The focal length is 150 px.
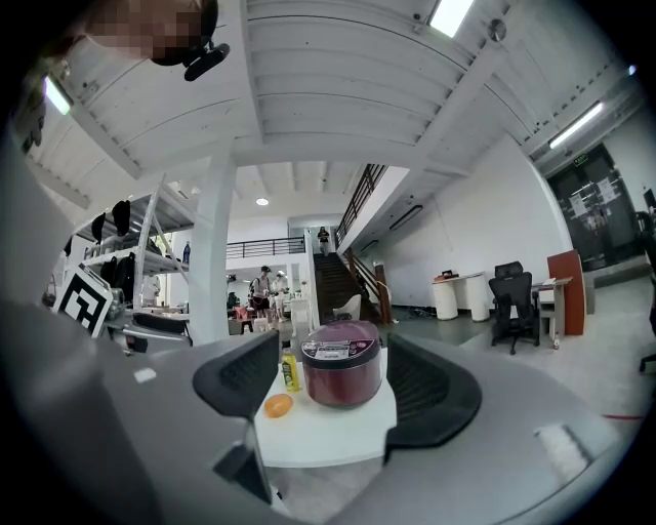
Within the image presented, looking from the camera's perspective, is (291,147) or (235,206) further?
(235,206)

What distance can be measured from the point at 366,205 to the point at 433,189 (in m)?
1.488

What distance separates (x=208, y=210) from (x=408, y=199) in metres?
3.445

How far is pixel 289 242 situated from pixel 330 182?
3.411 meters

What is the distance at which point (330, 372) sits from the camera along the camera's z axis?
330 millimetres

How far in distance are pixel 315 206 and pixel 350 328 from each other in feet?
24.499

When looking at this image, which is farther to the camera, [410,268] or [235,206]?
[235,206]

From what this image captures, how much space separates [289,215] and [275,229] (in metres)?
0.932

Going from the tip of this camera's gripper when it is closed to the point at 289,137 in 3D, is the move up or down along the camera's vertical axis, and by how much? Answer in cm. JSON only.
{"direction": "up", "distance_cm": 137.3}

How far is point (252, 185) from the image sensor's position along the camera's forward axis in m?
6.050

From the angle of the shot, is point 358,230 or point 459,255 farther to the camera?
point 358,230

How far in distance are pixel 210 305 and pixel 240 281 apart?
629.4 cm

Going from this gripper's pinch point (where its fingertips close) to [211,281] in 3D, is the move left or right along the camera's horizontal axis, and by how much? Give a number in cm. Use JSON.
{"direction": "left", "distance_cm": 90.6}

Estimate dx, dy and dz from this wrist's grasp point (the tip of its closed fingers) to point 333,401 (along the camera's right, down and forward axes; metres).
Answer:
(0.010, 0.323, 0.211)

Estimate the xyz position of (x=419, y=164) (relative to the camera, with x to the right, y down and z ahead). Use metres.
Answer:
(1.198, -1.284, 1.770)

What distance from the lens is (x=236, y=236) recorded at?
6.380 m

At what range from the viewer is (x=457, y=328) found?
71.62 inches

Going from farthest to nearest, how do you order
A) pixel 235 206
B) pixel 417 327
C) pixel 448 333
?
pixel 235 206, pixel 417 327, pixel 448 333

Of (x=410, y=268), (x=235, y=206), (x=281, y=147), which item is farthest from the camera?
(x=235, y=206)

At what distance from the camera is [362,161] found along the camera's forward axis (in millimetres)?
1706

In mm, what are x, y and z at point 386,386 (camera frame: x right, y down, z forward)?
(191, 452, 434)

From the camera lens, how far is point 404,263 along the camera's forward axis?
4.211 m

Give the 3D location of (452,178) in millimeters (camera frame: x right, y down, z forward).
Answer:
(2277, -1499, 2306)

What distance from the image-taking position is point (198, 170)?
1.297m

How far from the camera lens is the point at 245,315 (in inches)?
213.25

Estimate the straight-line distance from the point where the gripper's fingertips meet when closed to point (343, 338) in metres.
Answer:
0.367

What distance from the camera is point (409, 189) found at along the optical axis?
8.890ft
